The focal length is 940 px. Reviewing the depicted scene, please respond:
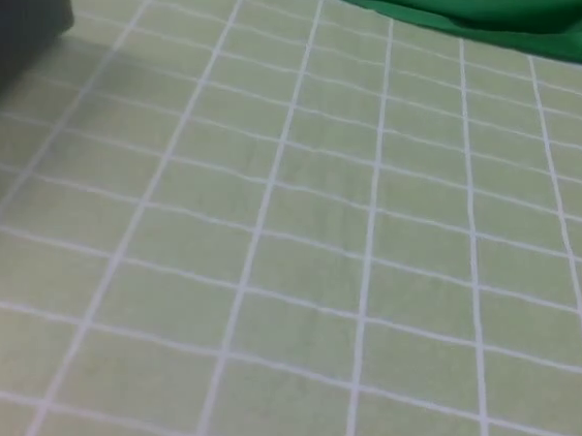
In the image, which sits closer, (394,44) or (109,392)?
(109,392)

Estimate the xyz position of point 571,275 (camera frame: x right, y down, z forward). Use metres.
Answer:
(0.129, 0.026, 0.421)

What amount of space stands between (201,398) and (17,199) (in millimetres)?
125

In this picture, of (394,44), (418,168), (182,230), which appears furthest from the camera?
(394,44)

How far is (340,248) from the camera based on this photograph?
0.405 m

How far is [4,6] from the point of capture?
439mm

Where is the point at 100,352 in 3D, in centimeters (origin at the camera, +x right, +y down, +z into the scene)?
(-6.5, 4.7, 33.0)

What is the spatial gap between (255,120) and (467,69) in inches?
6.68

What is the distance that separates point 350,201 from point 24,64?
16.7cm

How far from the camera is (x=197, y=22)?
0.553 metres

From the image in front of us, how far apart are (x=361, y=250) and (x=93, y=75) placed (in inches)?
6.71

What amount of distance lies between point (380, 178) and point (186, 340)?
155mm

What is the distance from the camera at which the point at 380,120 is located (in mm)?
505

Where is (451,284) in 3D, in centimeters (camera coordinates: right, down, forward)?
(6.9, 2.9, 39.8)

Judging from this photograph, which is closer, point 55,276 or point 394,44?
point 55,276

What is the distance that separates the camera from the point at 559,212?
0.464m

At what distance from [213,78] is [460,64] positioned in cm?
16.9

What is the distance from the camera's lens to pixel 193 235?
0.394 meters

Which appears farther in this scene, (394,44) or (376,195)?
(394,44)

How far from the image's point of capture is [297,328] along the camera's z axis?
358 mm

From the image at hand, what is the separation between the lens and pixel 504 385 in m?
0.352

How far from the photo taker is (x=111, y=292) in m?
0.356

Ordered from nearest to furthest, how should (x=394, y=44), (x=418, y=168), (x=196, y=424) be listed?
(x=196, y=424) < (x=418, y=168) < (x=394, y=44)
